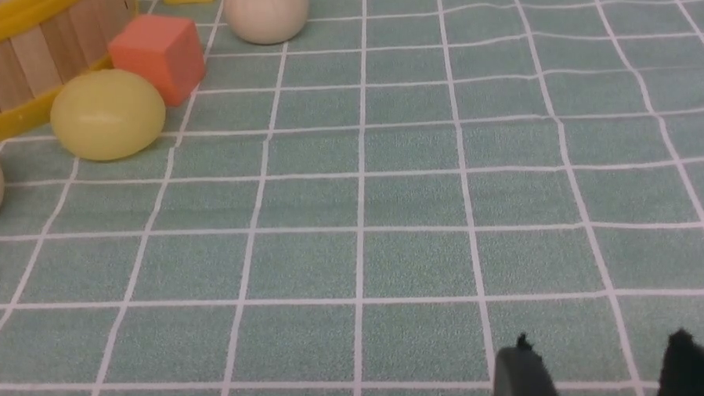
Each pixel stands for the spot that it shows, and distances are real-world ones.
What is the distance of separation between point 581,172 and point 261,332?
0.164 metres

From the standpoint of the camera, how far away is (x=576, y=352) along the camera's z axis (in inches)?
10.30

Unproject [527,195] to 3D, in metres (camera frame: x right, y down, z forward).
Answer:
(0.079, -0.001, 0.327)

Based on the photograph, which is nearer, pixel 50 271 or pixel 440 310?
pixel 440 310

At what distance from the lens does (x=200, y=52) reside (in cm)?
43.0

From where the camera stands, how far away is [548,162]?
13.49 inches

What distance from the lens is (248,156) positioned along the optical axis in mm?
380

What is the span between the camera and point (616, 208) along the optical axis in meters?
0.314

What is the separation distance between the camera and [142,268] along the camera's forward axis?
0.327 metres

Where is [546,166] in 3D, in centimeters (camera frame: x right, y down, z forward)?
(9.2, -1.5, 34.1)

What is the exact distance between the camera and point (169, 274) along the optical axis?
0.322m

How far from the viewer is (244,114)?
41.0cm

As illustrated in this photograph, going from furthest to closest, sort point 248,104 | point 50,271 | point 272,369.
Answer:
point 248,104, point 50,271, point 272,369

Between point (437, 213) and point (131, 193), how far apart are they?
0.162 metres

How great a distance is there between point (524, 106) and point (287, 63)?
15.2cm

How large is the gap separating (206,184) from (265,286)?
8.5 cm

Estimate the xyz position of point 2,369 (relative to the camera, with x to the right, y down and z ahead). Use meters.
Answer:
(-0.148, 0.073, 0.294)

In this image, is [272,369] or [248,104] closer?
[272,369]

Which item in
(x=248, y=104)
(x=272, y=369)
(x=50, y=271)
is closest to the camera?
(x=272, y=369)

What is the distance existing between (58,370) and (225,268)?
0.082m

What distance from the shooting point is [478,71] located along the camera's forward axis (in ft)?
1.339

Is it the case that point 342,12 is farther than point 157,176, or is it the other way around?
point 342,12

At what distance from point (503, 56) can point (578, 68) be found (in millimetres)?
42
